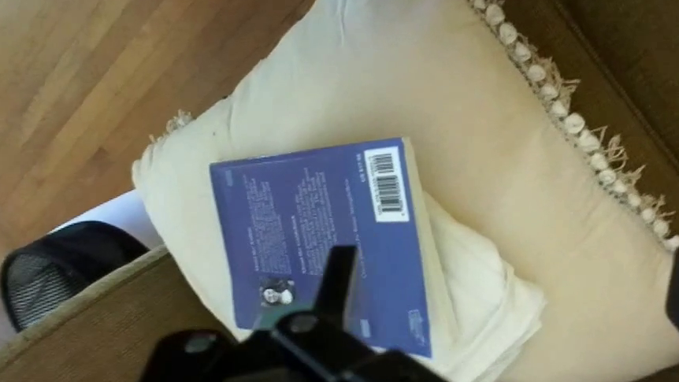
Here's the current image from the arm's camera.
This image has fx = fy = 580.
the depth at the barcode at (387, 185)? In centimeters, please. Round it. Somewhere near 40 centimeters.
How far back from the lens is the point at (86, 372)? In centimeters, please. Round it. Maybe 71 centimeters.
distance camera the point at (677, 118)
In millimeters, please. It's roughly 475 millimeters from the lens.
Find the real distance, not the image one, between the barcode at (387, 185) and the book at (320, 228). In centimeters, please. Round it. I get 8 centimeters.
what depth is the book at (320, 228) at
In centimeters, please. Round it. Roughly 45 centimeters.
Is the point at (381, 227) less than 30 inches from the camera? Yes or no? yes
